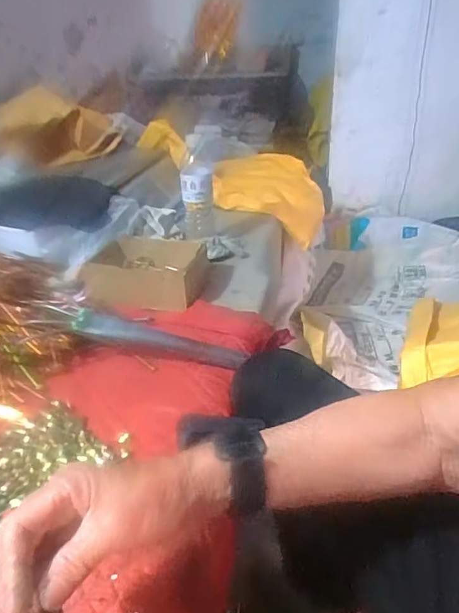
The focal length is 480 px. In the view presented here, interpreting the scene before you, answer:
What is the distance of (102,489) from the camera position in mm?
295

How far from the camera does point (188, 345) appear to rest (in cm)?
62.1

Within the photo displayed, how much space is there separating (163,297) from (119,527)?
1.663ft

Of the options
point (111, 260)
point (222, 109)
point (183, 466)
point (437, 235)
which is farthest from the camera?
point (222, 109)

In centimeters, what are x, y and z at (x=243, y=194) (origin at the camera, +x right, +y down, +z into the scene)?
(3.5, -28.4, 122.0)

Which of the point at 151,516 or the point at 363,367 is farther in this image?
the point at 363,367

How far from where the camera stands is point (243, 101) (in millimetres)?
2680

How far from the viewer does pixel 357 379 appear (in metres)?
1.234

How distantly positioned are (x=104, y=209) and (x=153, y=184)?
272 millimetres

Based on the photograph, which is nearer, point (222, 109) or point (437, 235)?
point (437, 235)

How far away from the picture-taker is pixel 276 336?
73.9 cm

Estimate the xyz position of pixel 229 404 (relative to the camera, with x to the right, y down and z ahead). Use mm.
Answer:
(-1, 117, 566)

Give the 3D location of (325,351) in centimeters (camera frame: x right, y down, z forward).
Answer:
(26.2, 12.4, 130.9)

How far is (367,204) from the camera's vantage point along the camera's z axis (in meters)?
1.935

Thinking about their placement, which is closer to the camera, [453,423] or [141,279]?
[453,423]

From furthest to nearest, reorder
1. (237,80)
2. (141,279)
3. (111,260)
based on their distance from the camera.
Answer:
1. (237,80)
2. (111,260)
3. (141,279)

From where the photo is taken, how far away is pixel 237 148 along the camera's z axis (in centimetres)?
240.1

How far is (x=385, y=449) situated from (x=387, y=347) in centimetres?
107.6

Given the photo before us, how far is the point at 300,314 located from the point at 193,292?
668mm

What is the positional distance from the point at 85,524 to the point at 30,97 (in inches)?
48.46

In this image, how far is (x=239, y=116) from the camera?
107.11 inches

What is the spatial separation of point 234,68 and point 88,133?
1.164 metres

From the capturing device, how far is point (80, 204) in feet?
2.940
